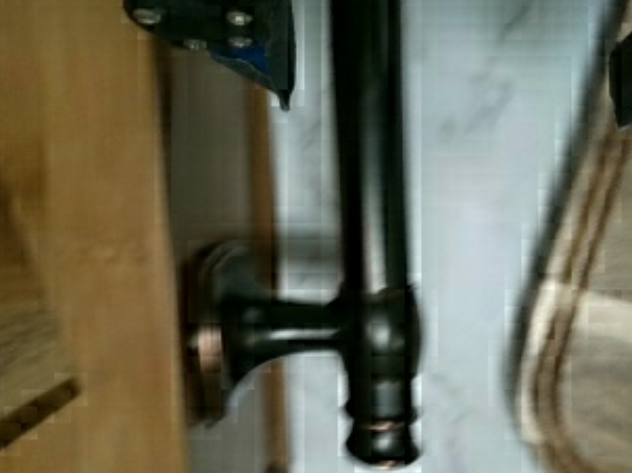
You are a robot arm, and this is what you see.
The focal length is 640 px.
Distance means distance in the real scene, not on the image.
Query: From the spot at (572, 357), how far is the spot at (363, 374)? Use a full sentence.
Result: The straight-line distance between the spot at (572, 357) and the spot at (363, 374) is 10.3 centimeters.
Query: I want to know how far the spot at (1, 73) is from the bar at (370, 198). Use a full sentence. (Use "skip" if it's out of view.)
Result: Measured point to point, the spot at (1, 73) and the bar at (370, 198) are 9.8 centimeters apart.
